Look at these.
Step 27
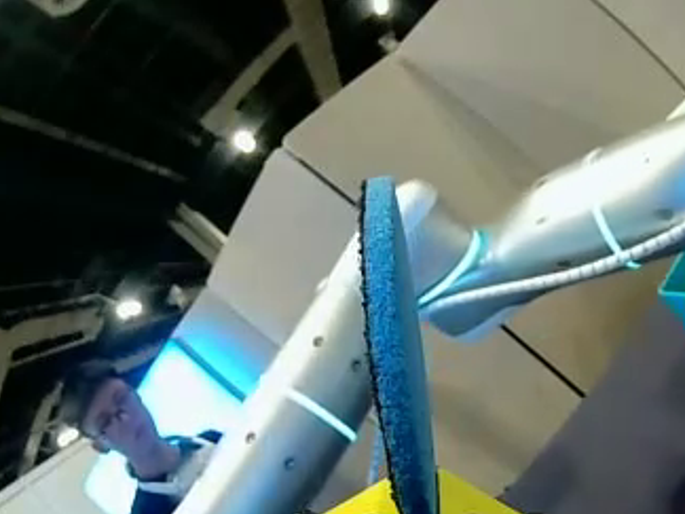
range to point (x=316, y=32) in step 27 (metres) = 5.11
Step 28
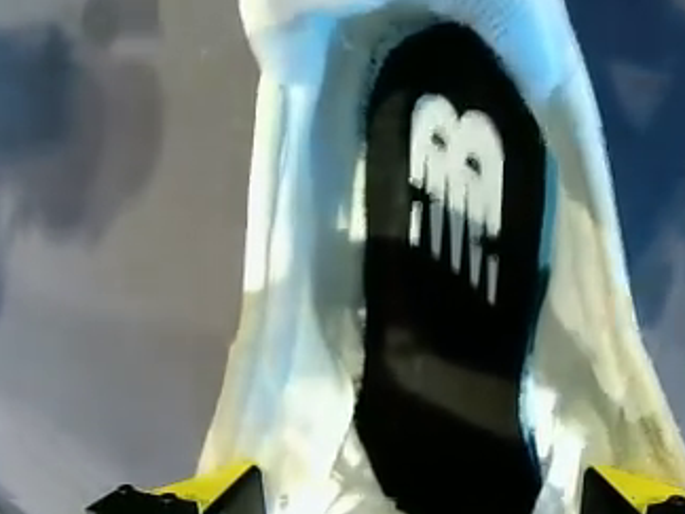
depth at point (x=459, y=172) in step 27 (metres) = 1.75
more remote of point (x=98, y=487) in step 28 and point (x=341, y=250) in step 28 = point (x=98, y=487) in step 28
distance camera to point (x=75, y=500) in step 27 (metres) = 2.49
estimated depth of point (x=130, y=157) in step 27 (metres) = 4.82
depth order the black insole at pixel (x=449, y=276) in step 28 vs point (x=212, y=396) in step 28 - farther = point (x=212, y=396) in step 28
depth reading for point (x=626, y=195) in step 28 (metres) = 0.14
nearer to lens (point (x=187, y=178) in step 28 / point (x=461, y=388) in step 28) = point (x=461, y=388) in step 28
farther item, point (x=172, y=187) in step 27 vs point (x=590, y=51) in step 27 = point (x=172, y=187) in step 27
